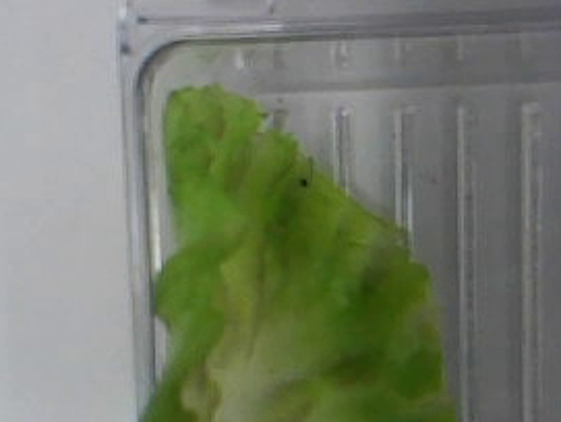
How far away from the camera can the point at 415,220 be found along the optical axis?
182mm

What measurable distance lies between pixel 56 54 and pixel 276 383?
2.80 inches

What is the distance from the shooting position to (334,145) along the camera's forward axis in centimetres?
18.2

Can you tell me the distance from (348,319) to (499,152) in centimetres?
4.0

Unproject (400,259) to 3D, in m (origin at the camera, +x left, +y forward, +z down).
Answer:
(-0.021, 0.179, 0.009)

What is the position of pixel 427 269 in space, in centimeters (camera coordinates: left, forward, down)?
(-2.6, 18.3, 1.1)

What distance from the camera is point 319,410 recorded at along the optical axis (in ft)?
0.58

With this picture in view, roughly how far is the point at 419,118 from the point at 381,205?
0.02 m

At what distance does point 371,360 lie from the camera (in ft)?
0.58

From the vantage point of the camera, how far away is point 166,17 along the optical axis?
0.18 m

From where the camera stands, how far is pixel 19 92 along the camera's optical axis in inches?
7.33

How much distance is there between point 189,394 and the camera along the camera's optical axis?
0.10 m

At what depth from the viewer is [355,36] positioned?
181mm

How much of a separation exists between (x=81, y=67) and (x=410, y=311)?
7.3 cm

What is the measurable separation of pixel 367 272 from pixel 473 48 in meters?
0.04

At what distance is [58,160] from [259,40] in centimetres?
4.3

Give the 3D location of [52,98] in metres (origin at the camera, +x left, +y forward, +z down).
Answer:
(0.041, 0.186, -0.020)

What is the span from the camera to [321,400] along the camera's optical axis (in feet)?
0.58
